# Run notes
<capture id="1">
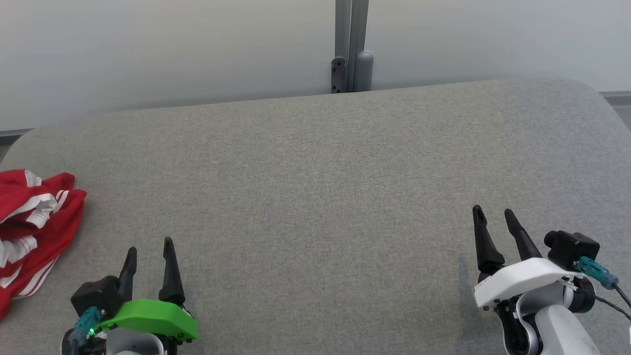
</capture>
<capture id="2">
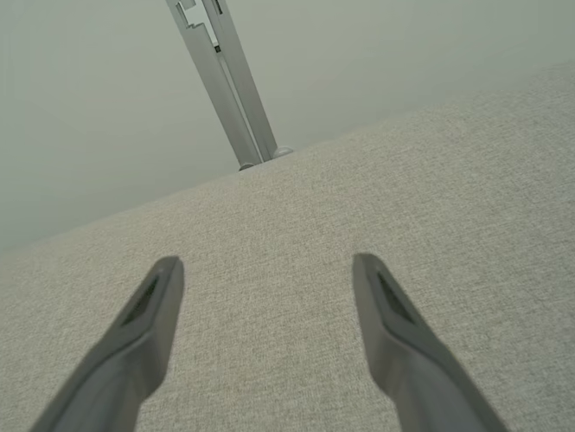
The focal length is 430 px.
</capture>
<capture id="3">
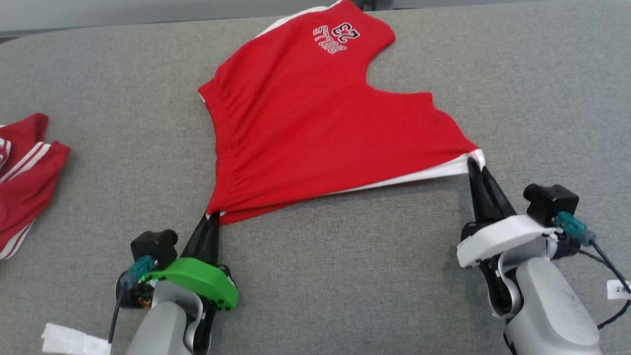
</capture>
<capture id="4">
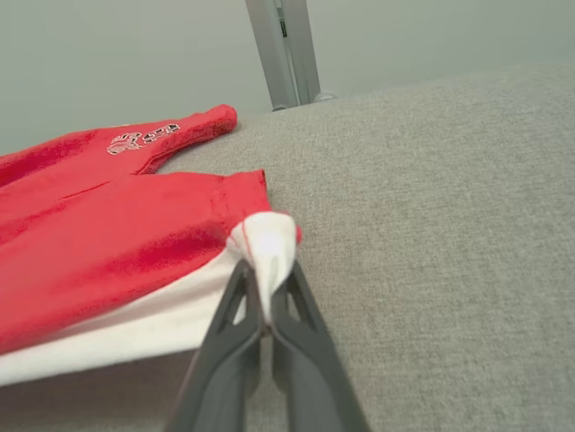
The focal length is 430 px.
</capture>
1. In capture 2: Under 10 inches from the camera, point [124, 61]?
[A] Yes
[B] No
B
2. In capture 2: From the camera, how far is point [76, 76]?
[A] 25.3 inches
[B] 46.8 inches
A
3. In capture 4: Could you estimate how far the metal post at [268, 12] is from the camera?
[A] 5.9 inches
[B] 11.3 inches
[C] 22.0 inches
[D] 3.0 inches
C
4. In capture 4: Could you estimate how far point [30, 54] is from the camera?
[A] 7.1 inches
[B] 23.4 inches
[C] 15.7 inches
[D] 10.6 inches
B
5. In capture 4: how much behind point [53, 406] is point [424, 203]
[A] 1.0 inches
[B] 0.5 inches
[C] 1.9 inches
C
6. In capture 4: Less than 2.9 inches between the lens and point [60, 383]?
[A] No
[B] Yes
A
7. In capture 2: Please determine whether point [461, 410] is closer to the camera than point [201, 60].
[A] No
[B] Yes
B
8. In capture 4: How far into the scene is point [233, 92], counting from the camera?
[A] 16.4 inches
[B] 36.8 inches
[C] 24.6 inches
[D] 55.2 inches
C
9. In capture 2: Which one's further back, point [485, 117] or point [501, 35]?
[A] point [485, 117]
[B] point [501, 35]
B
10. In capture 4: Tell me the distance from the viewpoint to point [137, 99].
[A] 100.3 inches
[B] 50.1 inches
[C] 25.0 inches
C
